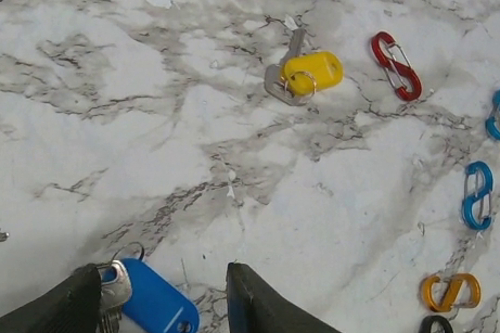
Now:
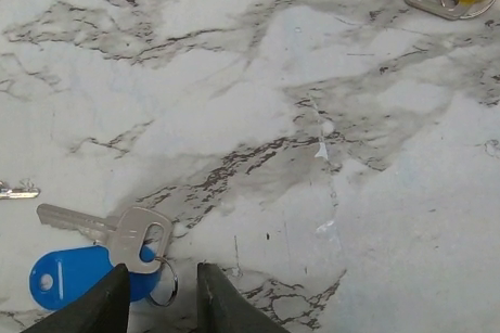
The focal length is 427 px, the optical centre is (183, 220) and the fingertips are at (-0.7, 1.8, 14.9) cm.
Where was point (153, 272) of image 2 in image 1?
[130, 295]
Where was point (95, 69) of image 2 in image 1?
[49, 121]
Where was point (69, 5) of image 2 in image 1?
[15, 59]
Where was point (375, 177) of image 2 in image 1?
[263, 209]
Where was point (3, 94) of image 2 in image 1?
out of view
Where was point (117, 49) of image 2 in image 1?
[67, 104]
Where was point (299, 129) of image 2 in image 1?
[214, 176]
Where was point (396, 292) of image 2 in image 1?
[284, 285]
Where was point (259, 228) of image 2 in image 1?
[197, 251]
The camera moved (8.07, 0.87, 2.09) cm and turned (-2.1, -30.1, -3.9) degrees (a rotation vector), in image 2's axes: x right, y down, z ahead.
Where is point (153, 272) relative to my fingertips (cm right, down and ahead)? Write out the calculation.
In image 1: (130, 295)
Lens distortion: small
With the camera's turn undone = (130, 295) rotated by (2.1, 30.1, 3.9) degrees = (359, 288)
Shift in x = 359 - 153 = 206 px
Pixels from centre = 359 - 183 = 176 px
Depth = (focal length × move right - pixels from centre × move ahead) / shift = (427 × 8.07 - 176 × 2.09) / 206 = (3445.89 - 367.84) / 206 = 3078.05 / 206 = 14.9 cm
Right of the camera = (x - centre x) × depth / focal length = (153 - 183) × 14.9 / 427 = -1.0 cm
Down from the camera = (y - centre y) × depth / focal length = (272 - 220) × 14.9 / 427 = 1.8 cm
From the fingertips = (right, down, depth) - fingertips = (-1.0, 1.8, 14.9) - (-0.7, 1.8, 14.9) = (-0.3, 0.0, 0.0) cm
Between the fingers? yes
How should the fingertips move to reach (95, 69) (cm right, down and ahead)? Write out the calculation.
In image 1: (49, 121)
Lens distortion: small
With the camera's turn undone = (49, 121) rotated by (2.1, 30.1, 3.9) degrees = (286, 105)
Shift in x = 286 - 95 = 191 px
Pixels from centre = 286 - 183 = 103 px
Depth = (focal length × move right - pixels from centre × move ahead) / shift = (427 × 8.07 - 103 × 2.09) / 191 = (3445.89 - 215.27) / 191 = 3230.62 / 191 = 16.9 cm
Right of the camera = (x - centre x) × depth / focal length = (95 - 183) × 16.9 / 427 = -3.5 cm
Down from the camera = (y - centre y) × depth / focal length = (69 - 220) × 16.9 / 427 = -6.0 cm
From the fingertips = (right, down, depth) - fingertips = (-3.5, -6.0, 16.9) - (-0.7, 1.8, 14.9) = (-2.8, -7.8, 2.0) cm
Between the fingers? no
